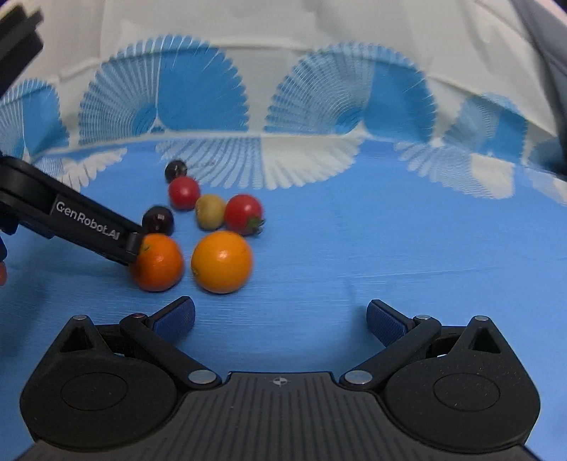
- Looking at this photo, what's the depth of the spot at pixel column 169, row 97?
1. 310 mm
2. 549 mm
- 1
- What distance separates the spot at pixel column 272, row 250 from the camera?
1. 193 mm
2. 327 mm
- 1
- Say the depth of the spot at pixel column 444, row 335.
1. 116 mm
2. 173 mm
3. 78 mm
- 3
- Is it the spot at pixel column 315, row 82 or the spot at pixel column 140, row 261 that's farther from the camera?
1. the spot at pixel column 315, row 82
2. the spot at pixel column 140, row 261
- 1
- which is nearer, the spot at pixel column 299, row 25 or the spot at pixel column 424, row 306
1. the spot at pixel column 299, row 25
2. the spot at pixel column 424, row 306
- 2
